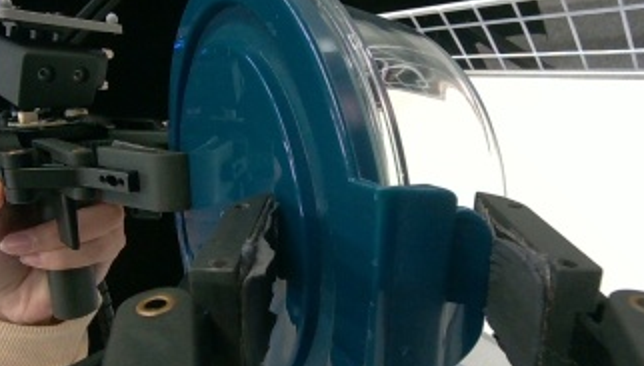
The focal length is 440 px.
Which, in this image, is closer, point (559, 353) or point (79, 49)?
point (559, 353)

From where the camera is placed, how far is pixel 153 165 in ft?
0.59

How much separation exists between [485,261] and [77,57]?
0.24m

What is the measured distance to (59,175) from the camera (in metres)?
0.18

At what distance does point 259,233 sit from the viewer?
8.4cm

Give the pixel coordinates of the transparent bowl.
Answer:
[435, 91]

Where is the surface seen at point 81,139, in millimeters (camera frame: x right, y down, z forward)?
(-128, -23, 236)

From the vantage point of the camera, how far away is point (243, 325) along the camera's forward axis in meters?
0.07

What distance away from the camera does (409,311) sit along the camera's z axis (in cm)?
7.4

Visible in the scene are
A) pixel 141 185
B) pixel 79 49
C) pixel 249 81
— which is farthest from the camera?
pixel 79 49

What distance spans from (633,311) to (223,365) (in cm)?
6.4

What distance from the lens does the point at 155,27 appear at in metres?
1.07

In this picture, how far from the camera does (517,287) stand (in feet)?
0.24

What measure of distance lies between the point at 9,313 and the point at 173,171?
177mm

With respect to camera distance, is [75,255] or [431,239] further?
[75,255]

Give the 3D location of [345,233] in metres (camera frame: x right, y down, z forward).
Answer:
(0.004, 0.009, 0.079)

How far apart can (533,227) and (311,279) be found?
4.5 centimetres

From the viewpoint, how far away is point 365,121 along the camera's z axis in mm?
82
